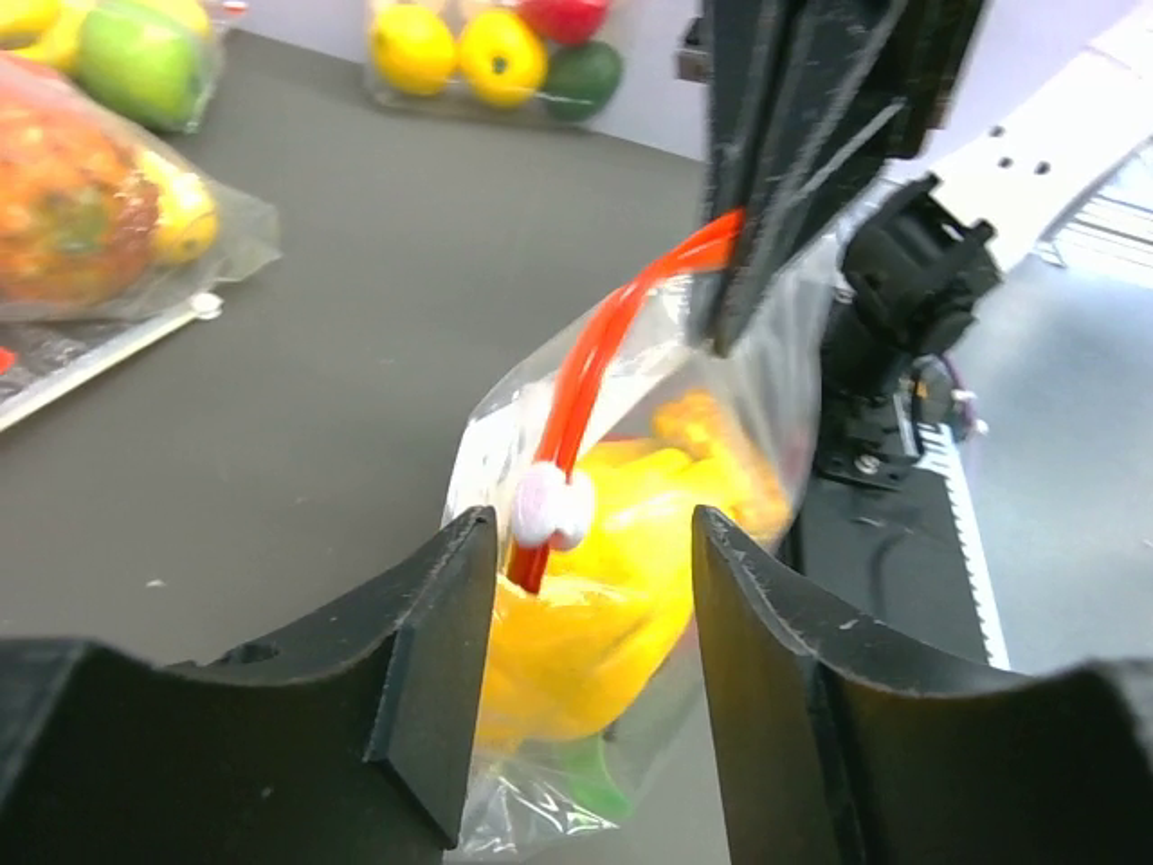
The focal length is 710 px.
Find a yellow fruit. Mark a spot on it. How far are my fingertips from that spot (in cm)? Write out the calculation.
Where the fingertips would meet: pixel (590, 524), depth ≈ 14.9 cm
Yellow fruit: pixel (409, 40), depth ≈ 57.9 cm
Forward = object depth - fingertip depth = 57.9 - 14.9 = 43.0 cm
Right of the fingertips ≈ -14.7 cm
Down from the fingertips ≈ -34.5 cm
Straight-line distance = √(forward² + right² + down²) = √(43.0² + (-14.7)² + (-34.5)²) = 57.1 cm
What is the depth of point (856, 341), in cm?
47.9
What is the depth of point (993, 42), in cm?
61.5
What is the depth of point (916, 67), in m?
0.170
